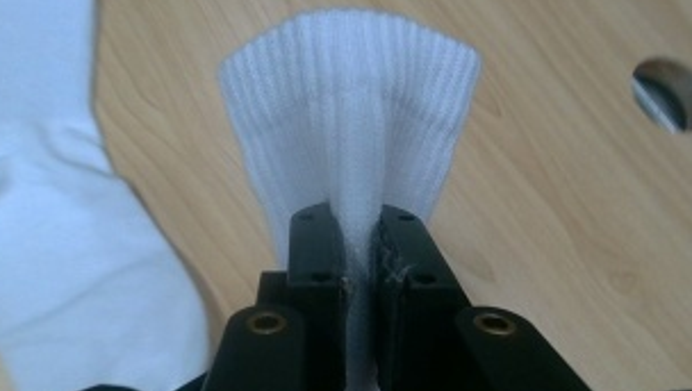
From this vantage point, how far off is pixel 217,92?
25.0 centimeters
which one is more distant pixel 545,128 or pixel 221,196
pixel 545,128
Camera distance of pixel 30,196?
20.9 centimeters
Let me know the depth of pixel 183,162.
23.2 centimeters
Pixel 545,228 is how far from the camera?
26.0 centimeters
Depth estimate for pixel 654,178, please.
28.4 centimeters
